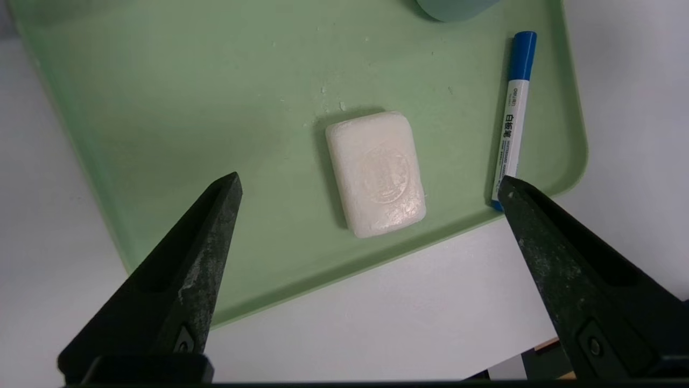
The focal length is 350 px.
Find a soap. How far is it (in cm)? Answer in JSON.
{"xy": [377, 172], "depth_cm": 24.8}
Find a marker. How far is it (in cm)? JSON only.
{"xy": [512, 116], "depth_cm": 27.9}
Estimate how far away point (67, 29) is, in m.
0.22
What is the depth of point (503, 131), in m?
0.28
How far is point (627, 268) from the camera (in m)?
0.08
